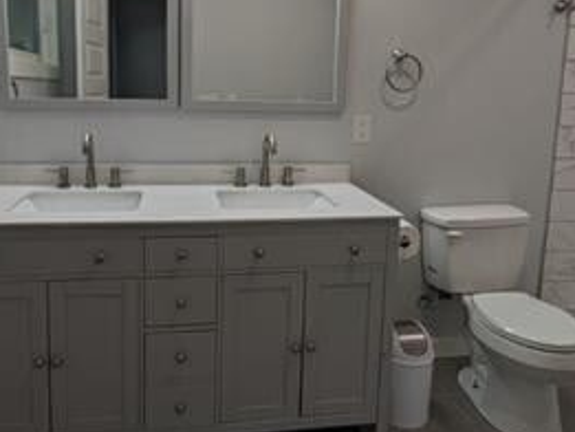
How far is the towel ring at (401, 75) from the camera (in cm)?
224.8
